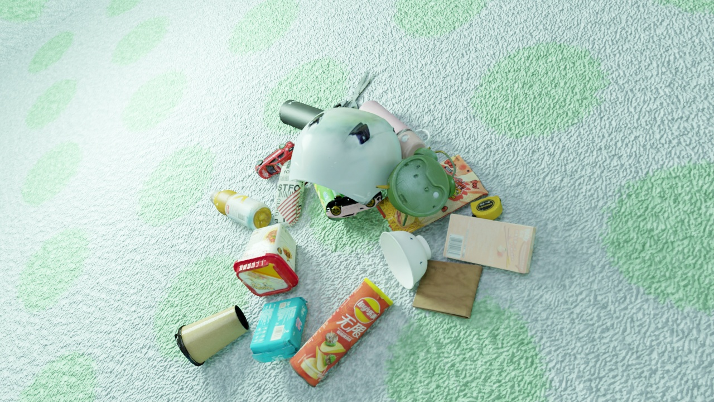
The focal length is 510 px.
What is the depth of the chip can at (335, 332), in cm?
95.8
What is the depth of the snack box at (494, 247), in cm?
93.7
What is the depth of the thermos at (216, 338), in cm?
107.7
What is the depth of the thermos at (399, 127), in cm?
117.2
